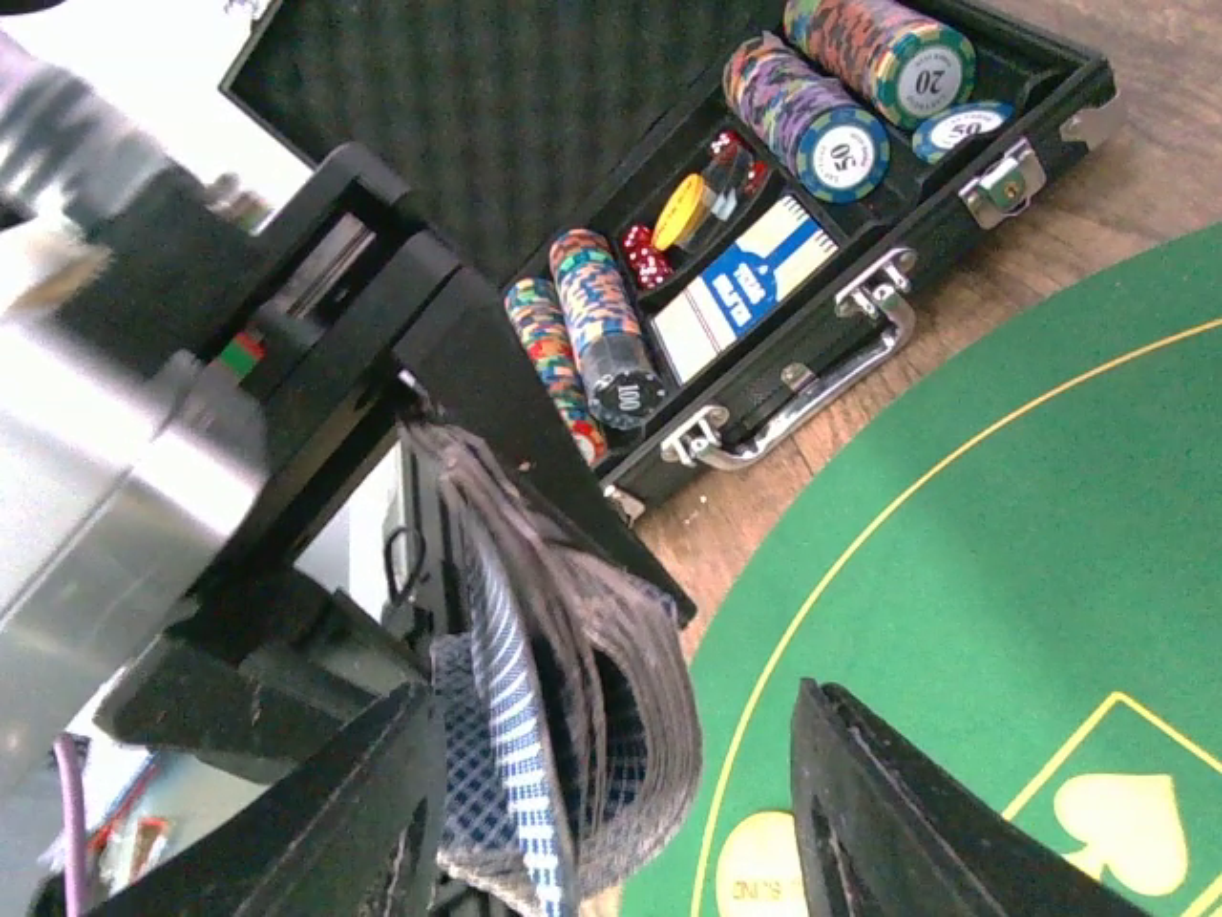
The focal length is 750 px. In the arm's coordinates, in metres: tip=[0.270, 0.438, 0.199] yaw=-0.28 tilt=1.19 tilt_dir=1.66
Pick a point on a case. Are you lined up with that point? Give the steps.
Case: pixel (537, 119)
Going straight down, the gripper lands at: (619, 727)
Offset right in the image ~ -0.138 m
Offset up in the image ~ 0.399 m
Image right, in the arm's axes = (cos(yaw), sin(yaw)) = (cos(-0.28), sin(-0.28)) = (0.961, -0.276)
Image up, in the arm's axes = (-sin(yaw), cos(yaw)) = (0.276, 0.961)
Move = offset right * image right + offset up * image up = -0.138 * (0.961, -0.276) + 0.399 * (0.276, 0.961) = (-0.022, 0.422) m
Goal = tip + move = (0.270, 0.438) + (-0.022, 0.422) = (0.248, 0.860) m
Distance to move = sqrt((-0.022)**2 + 0.422**2) = 0.423 m
Lined up (within 0.02 m)? 0.423 >= 0.02, so no
